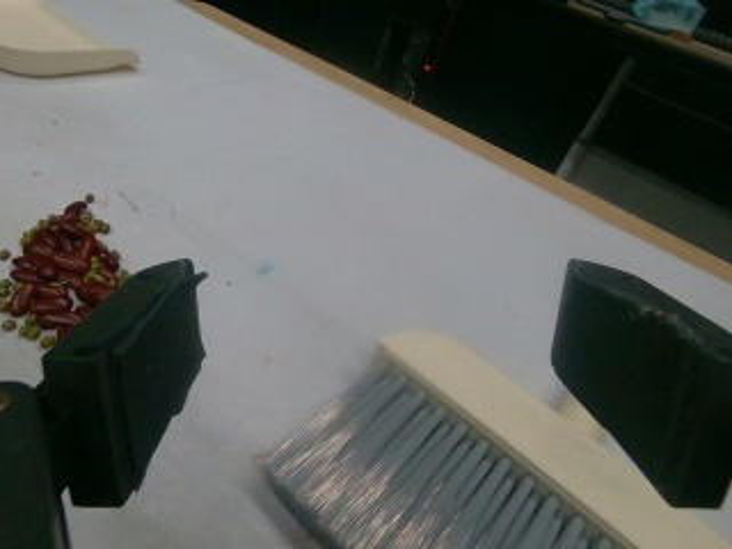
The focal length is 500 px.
**Question:** Distance of the brush at 426,456 from the lens, in cm?
**Answer:** 18.1

**Question:** Distance of the spot at 442,316 from the lens, in cm?
**Answer:** 26.6

**Question:** Distance of the spot at 623,378 from the lens, in cm?
**Answer:** 8.1

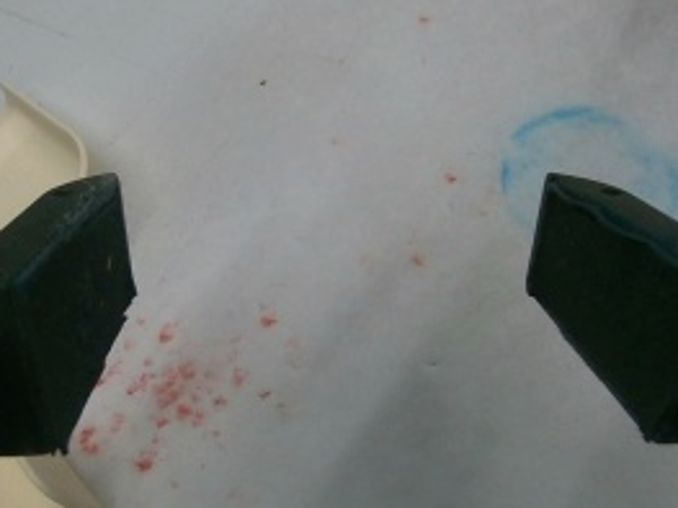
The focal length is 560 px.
**Question:** Distance of the spot at 467,192 from the lens, in cm?
**Answer:** 16.7

**Question:** Distance of the spot at 94,462 from the lens, in cm?
**Answer:** 15.2

**Question:** Distance of the spot at 648,99 from the lens, in cm?
**Answer:** 16.9

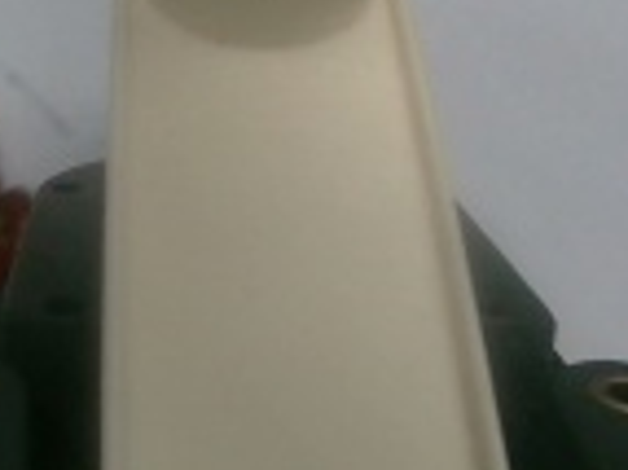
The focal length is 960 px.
**Question:** Distance of the cream brush at 283,349 from the lens, in cm?
**Answer:** 7.9

**Question:** Distance of the spot at 234,305 from the lens, in cm?
**Answer:** 8.1

**Question:** Distance of the spot at 410,195 from the lens, in cm?
**Answer:** 8.8

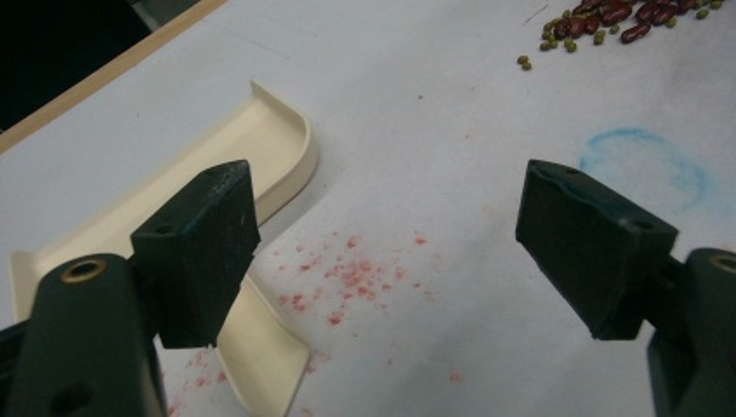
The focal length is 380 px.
**Question:** Distance of the dustpan at 268,138 from the lens, in cm?
**Answer:** 23.6

**Question:** Distance of the spot at 624,112 from the lens, in cm?
**Answer:** 18.1

**Question:** Distance of the spot at 485,103 from the lens, in cm?
**Answer:** 20.8

